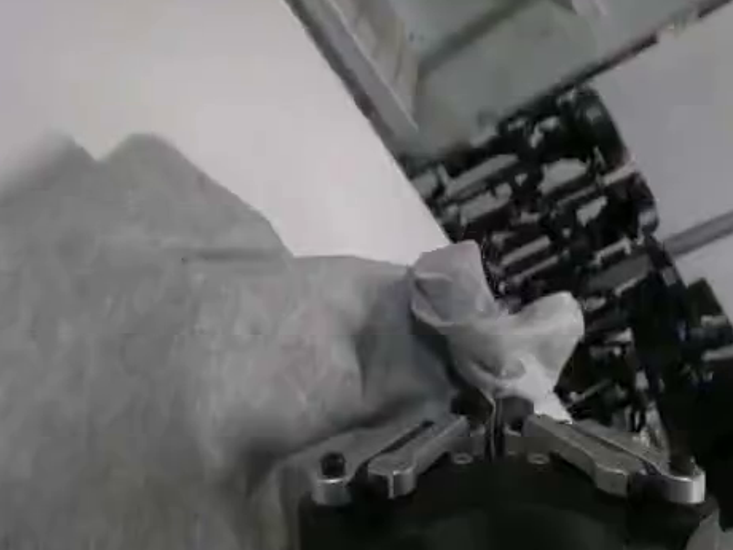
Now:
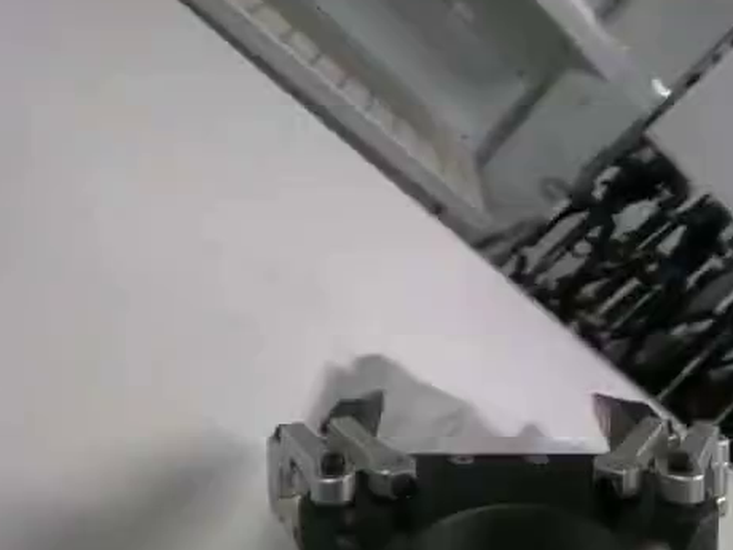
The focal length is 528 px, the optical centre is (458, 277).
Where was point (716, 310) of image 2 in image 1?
[613, 291]
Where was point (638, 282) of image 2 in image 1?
[548, 242]
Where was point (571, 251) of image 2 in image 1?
[491, 190]
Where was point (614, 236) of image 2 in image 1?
[537, 187]
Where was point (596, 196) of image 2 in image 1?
[531, 143]
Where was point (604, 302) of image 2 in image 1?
[510, 253]
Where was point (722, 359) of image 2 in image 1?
[605, 340]
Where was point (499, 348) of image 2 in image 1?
[369, 243]
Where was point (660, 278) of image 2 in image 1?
[570, 244]
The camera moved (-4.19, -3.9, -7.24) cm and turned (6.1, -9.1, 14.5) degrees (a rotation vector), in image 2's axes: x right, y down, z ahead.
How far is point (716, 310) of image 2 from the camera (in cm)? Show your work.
Same point in image 1: (613, 291)
Lens distortion: small
Corrected for the turn = (613, 291) rotated by (-6.1, 9.1, -14.5) degrees = (715, 297)
Shift in y = 297 - 310 = -13 px
Pixels from centre = 297 - 277 = 20 px
Depth = (focal length × move down - pixels from centre × move ahead) / shift = (528 × (-3.9) - 20 × (-7.24)) / (-13) = (-2059.2 - (-144.8)) / (-13) = -1914.4 / (-13) = 147.3 cm
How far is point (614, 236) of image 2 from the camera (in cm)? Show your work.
Same point in image 1: (537, 187)
Lens distortion: small
Corrected for the turn = (537, 187) rotated by (-6.1, 9.1, -14.5) degrees = (604, 214)
Shift in y = 214 - 236 = -22 px
Pixels from centre = 214 - 277 = -63 px
Depth = (focal length × move down - pixels from centre × move ahead) / shift = (528 × (-3.9) - (-63) × (-7.24)) / (-22) = (-2059.2 - 456.12) / (-22) = -2515.32 / (-22) = 114.3 cm
